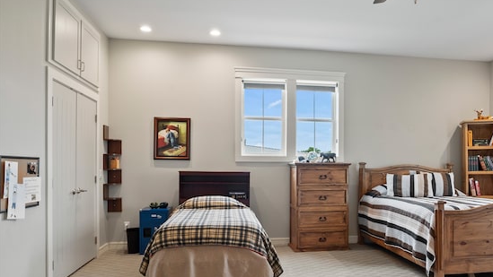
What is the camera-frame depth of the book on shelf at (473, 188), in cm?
559.8
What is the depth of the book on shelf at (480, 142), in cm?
565.6
